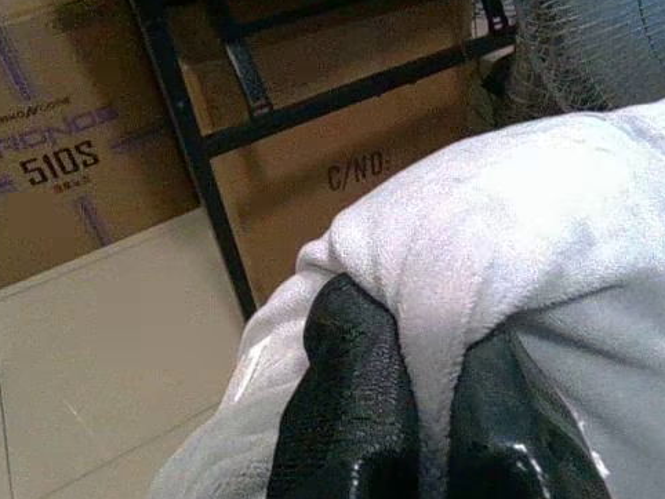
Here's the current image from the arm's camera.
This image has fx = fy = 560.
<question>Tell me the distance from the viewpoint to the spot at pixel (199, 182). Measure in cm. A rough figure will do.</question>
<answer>The depth is 70cm.</answer>
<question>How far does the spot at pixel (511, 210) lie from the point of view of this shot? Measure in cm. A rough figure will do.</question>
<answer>8cm, roughly.</answer>
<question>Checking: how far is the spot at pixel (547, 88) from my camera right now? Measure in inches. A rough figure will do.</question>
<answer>Roughly 20in from the viewpoint.</answer>
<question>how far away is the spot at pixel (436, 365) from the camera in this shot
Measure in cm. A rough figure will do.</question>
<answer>Around 7cm.</answer>
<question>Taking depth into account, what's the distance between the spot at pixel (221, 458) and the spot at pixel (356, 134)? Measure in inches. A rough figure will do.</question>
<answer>Estimated: 35in.</answer>
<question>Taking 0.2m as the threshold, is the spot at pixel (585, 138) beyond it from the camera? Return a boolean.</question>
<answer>False</answer>
